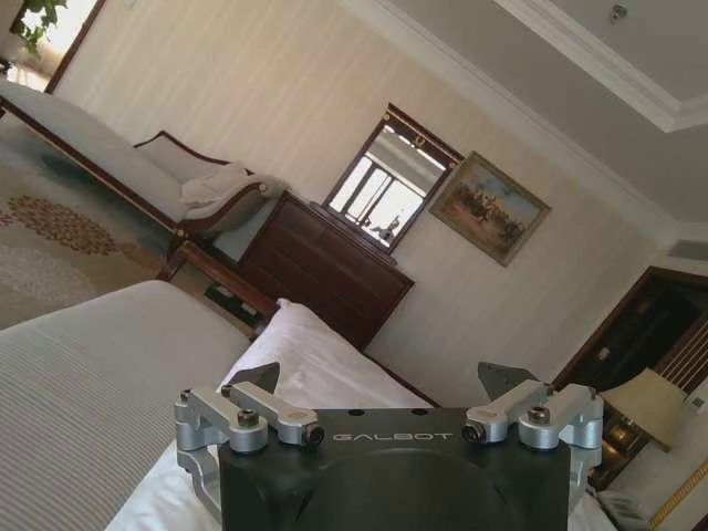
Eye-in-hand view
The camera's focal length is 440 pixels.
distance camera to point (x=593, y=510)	1.75 m.
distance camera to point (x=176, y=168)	3.50 m.
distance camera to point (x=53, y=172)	3.10 m.
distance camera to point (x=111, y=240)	2.76 m.
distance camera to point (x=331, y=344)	1.60 m.
